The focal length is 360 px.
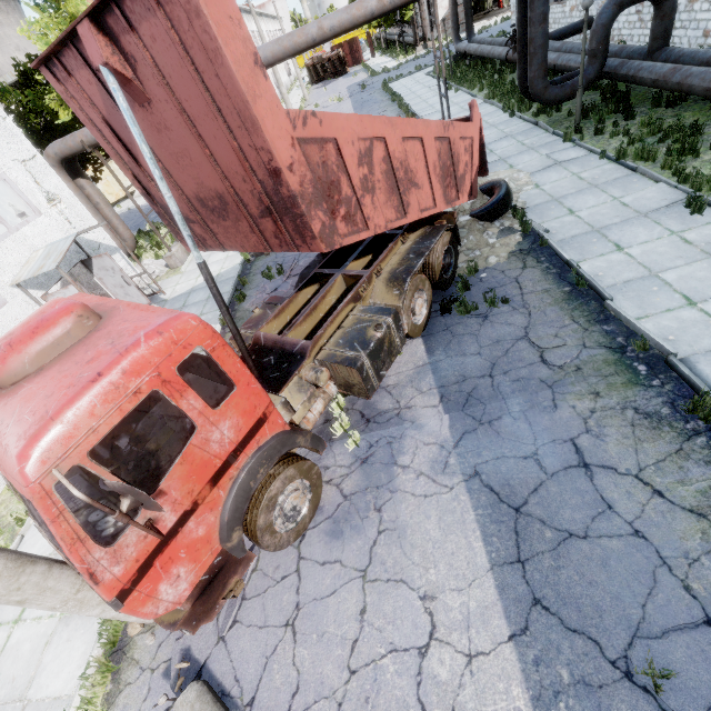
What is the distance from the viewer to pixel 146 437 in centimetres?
487

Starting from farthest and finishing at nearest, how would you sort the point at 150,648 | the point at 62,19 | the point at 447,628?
the point at 62,19 → the point at 150,648 → the point at 447,628

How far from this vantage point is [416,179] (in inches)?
231

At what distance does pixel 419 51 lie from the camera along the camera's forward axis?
39844 millimetres

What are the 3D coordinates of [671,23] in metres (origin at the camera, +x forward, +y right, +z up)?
(11.02, 9.80, 10.28)

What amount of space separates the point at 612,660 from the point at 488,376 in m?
3.83

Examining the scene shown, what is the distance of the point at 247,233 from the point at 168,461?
304 centimetres

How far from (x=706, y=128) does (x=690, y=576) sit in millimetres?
11999

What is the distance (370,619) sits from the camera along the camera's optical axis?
4312mm

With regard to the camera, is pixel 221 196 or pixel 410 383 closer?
pixel 221 196

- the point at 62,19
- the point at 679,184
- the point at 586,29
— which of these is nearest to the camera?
the point at 679,184

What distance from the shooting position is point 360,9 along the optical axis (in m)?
10.4

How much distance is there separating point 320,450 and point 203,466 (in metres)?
1.78

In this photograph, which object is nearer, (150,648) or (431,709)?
(431,709)

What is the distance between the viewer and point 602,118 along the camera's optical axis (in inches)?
437

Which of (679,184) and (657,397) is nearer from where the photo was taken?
(657,397)

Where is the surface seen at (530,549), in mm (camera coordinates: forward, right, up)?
(4289, 2111, -2339)

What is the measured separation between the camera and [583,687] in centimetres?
339

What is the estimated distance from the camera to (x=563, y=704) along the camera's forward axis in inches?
132

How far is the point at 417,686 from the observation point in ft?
12.4

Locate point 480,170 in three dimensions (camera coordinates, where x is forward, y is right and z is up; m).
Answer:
(8.56, 3.01, 4.46)

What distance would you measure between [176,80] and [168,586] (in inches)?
194

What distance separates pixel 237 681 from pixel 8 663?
13.2 ft
